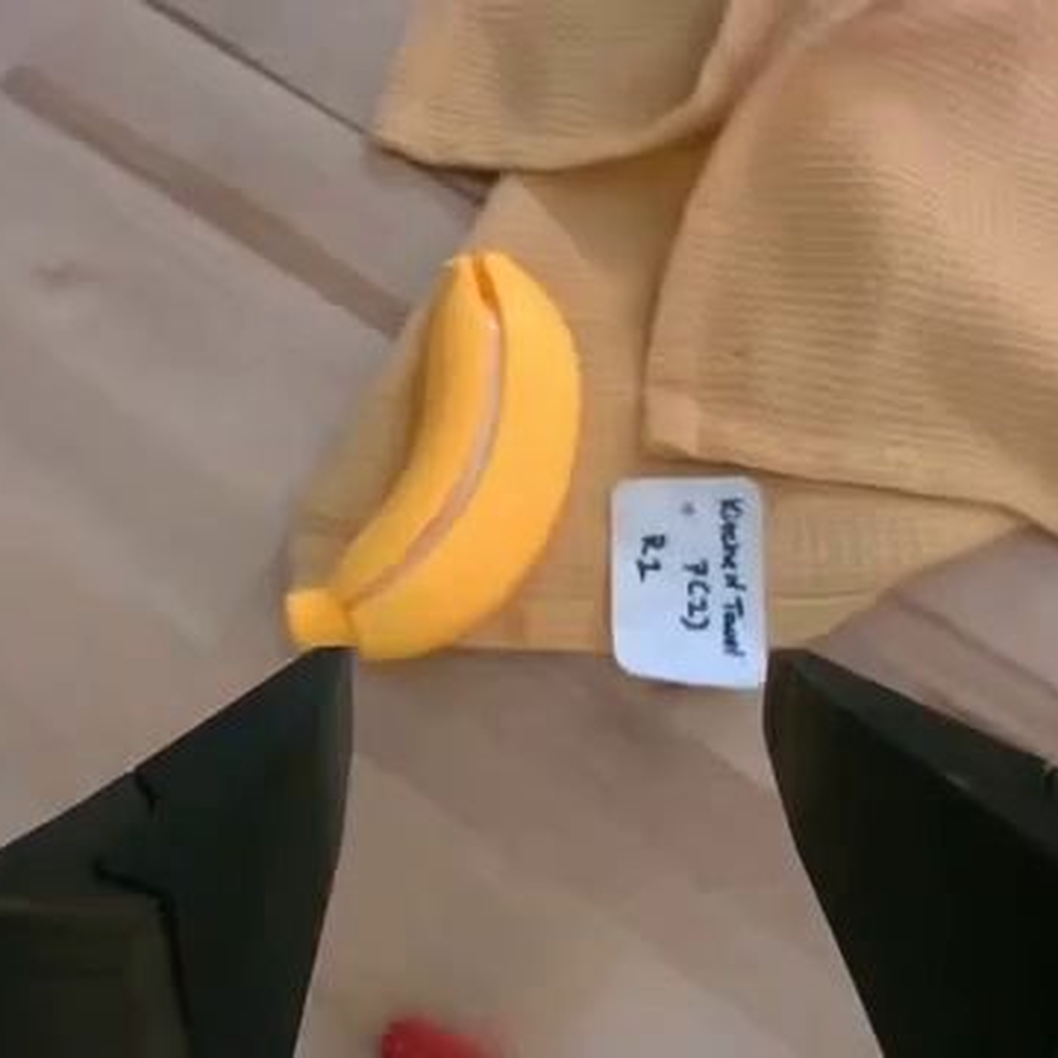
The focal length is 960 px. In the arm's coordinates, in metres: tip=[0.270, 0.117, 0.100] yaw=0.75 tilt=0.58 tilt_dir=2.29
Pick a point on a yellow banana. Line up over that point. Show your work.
Yellow banana: at (454, 456)
Where the gripper would land: (528, 719)
Gap right in the image ~ -0.017 m
Gap up in the image ~ 0.053 m
Image right, in the arm's axes = (cos(yaw), sin(yaw)) = (cos(0.75), sin(0.75)) = (0.732, 0.682)
Image up, in the arm's axes = (-sin(yaw), cos(yaw)) = (-0.682, 0.732)
Move = gap right * image right + gap up * image up = -0.017 * (0.732, 0.682) + 0.053 * (-0.682, 0.732) = (-0.049, 0.027) m
Goal = tip + move = (0.270, 0.117) + (-0.049, 0.027) = (0.221, 0.144) m
Length of the move = sqrt((-0.049)**2 + 0.027**2) = 0.056 m
Lined up before moving (within 0.02 m)? 0.056 >= 0.02, so no
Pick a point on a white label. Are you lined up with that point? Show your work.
White label: at (692, 577)
Where the gripper would land: (528, 719)
Gap right in the image ~ 0.037 m
Gap up in the image ~ 0.032 m
Image right, in the arm's axes = (cos(yaw), sin(yaw)) = (cos(0.75), sin(0.75)) = (0.732, 0.682)
Image up, in the arm's axes = (-sin(yaw), cos(yaw)) = (-0.682, 0.732)
Move = gap right * image right + gap up * image up = 0.037 * (0.732, 0.682) + 0.032 * (-0.682, 0.732) = (0.005, 0.049) m
Goal = tip + move = (0.270, 0.117) + (0.005, 0.049) = (0.275, 0.166) m
Length of the move = sqrt(0.005**2 + 0.049**2) = 0.049 m
Lined up (within 0.02 m)? 0.049 >= 0.02, so no
